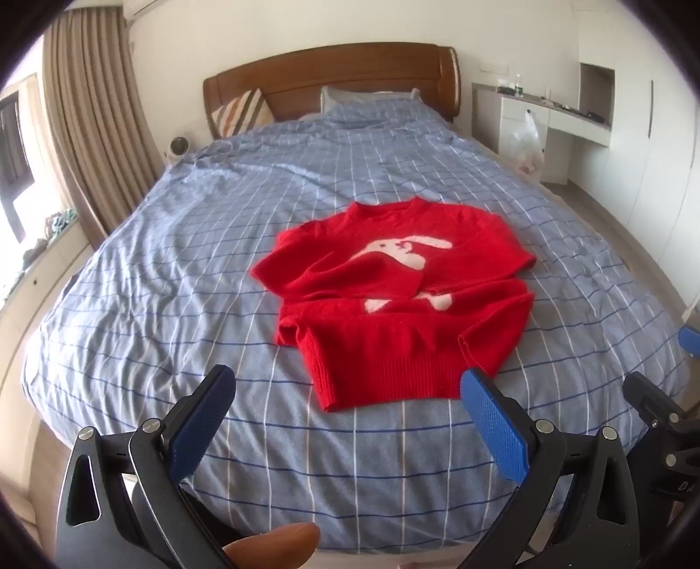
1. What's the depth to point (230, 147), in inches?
I'd estimate 43.8 in.
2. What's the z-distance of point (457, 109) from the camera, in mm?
Estimated at 1449 mm.
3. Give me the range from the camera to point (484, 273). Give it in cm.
Somewhere near 36.4 cm.
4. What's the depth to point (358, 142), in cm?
Depth: 99.6 cm.
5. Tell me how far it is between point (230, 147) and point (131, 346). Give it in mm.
Approximately 1134 mm.
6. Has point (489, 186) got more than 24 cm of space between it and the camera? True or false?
True.
